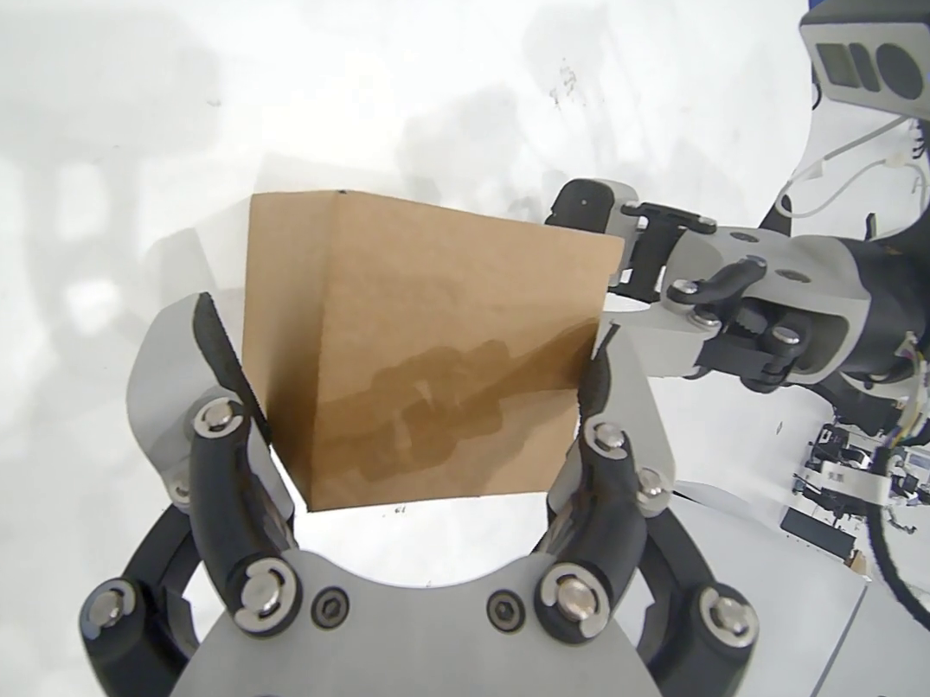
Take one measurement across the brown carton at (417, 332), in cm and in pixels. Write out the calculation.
Physical size ≈ 7.9 cm
Edge pixels: (387, 503), (440, 207)
Size in the image = √((440 − 387)² + (503 − 207)²) = 301 px
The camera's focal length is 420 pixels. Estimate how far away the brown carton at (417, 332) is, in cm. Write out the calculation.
Distance from the camera = focal length × physical size ÷ size in the image = 420 × 7.9 ÷ 301 = 11.0 cm
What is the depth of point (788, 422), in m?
4.08
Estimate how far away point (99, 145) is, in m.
0.12
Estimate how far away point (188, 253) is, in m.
0.15
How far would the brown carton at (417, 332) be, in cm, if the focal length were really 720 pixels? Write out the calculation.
Distance from the camera = focal length × physical size ÷ size in the image = 720 × 7.9 ÷ 301 = 18.9 cm
